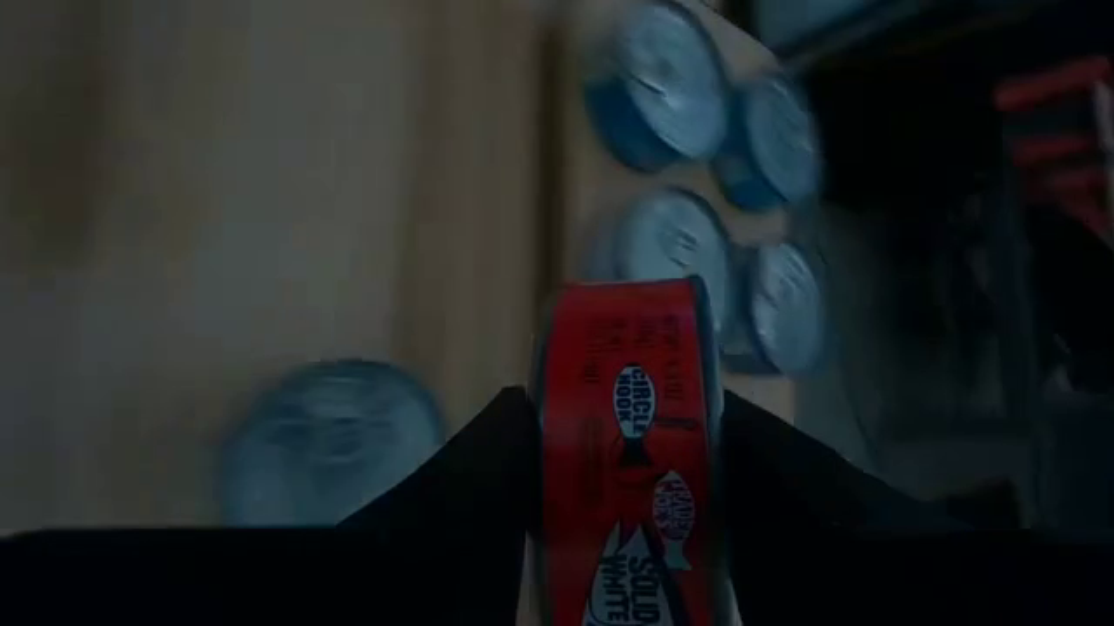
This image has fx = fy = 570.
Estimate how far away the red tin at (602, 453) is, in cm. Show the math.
Real span ≈ 2.6 cm
Edges: (541, 455), (713, 450)
Span in the image = √((713 - 541)² + (455 - 450)²) = 172 px
Distance from the camera = focal length · real span / span in the image = 570 · 2.6 / 172 = 8.6 cm
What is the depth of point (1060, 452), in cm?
237.1
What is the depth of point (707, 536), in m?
0.082
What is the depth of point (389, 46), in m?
0.276
